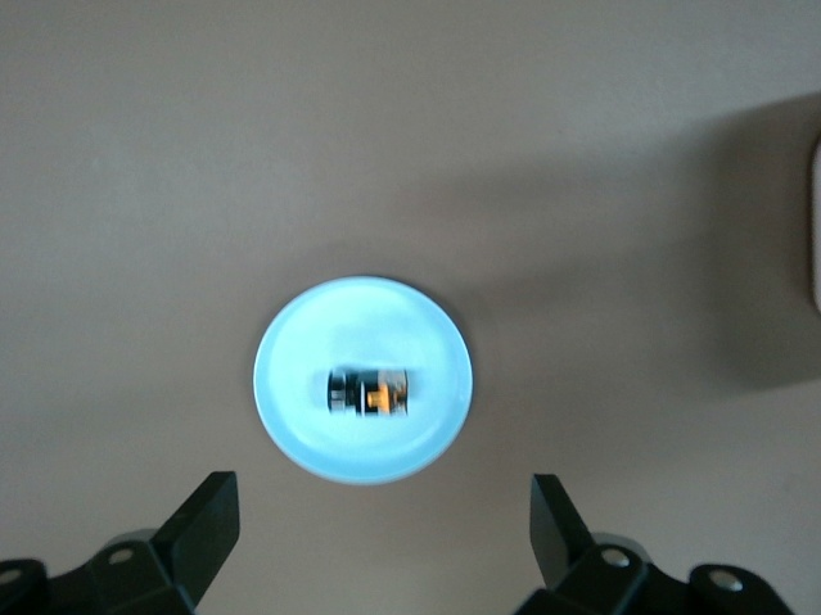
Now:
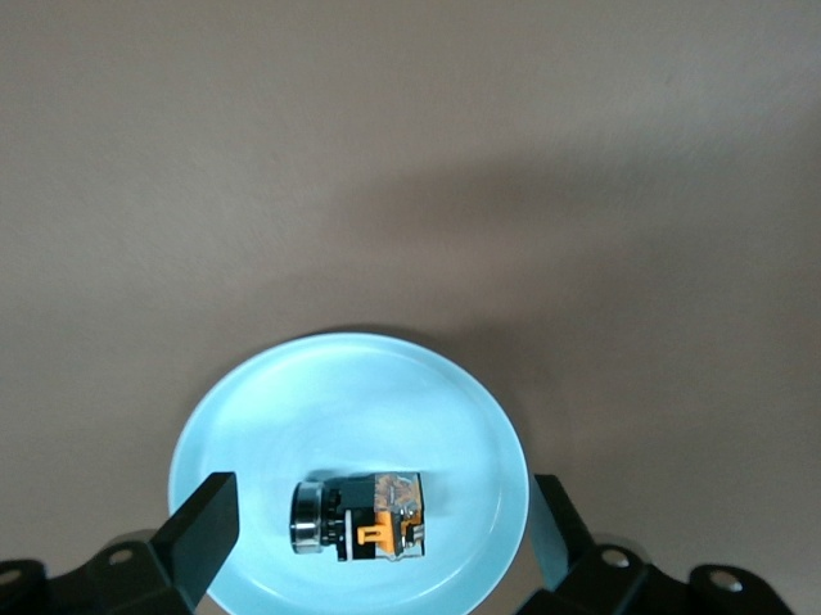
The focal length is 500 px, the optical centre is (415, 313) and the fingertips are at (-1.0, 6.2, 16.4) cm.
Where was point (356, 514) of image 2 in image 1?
[367, 384]
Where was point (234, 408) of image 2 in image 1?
[292, 325]
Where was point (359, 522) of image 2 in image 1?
[369, 388]
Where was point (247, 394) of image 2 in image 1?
[300, 317]
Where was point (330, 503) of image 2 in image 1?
[351, 380]
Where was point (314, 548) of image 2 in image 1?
[341, 408]
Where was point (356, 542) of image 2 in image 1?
[367, 404]
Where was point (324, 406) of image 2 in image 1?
[349, 325]
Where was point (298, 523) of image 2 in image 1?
[332, 391]
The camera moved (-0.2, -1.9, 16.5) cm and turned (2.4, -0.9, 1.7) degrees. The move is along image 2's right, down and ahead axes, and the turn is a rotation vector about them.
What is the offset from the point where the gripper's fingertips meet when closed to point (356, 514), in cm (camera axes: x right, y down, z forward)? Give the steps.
In image 1: (367, 384)
Lens distortion: small
Without the rotation = (367, 384) rotated by (-2.4, 0.9, -1.7) degrees = (377, 407)
Parallax in y = 407 - 514 = -107 px
Pixels from centre = 407 - 313 = 94 px
Depth = (focal length * move down - pixels from centre * move ahead) / parallax = (500 * (-1.9) - 94 * 16.5) / (-107) = (-950 - 1551) / (-107) = -2501 / (-107) = 23.4 cm
Right of the camera = (x - centre x) * depth / focal length = (356 - 415) * 23.4 / 500 = -2.8 cm
Down from the camera = (y - centre y) * depth / focal length = (514 - 313) * 23.4 / 500 = 9.4 cm
Offset = (right, down, depth) - fingertips = (-2.8, 9.4, 23.4) - (-1.0, 6.2, 16.4) = (-1.8, 3.2, 7.0) cm
Between the fingers? no
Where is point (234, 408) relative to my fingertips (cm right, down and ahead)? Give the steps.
In image 1: (292, 325)
Lens distortion: small
Without the rotation = (292, 325) rotated by (-2.4, 0.9, -1.7) degrees = (301, 349)
Parallax in x = 301 - 234 = 67 px
Pixels from centre = 301 - 415 = -114 px
Depth = (focal length * move right - pixels from centre * move ahead) / parallax = (500 * (-0.2) - (-114) * 16.5) / 67 = (-100 - (-1881)) / 67 = 1781 / 67 = 26.6 cm
Right of the camera = (x - centre x) * depth / focal length = (234 - 415) * 26.6 / 500 = -9.6 cm
Down from the camera = (y - centre y) * depth / focal length = (408 - 313) * 26.6 / 500 = 5.1 cm
Offset = (right, down, depth) - fingertips = (-9.6, 5.1, 26.6) - (-1.0, 6.2, 16.4) = (-8.6, -1.1, 10.2) cm
Between the fingers? no
